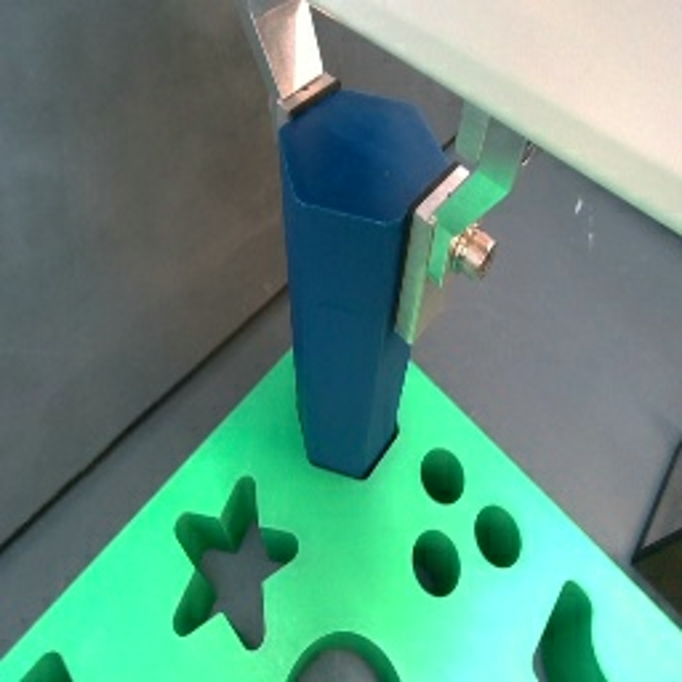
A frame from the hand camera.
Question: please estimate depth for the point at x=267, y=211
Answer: The point at x=267, y=211 sits about 29.3 centimeters away.

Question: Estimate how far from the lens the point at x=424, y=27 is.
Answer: 7.6 centimeters or so.

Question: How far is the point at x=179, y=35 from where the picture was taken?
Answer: 24.2 centimeters from the camera.

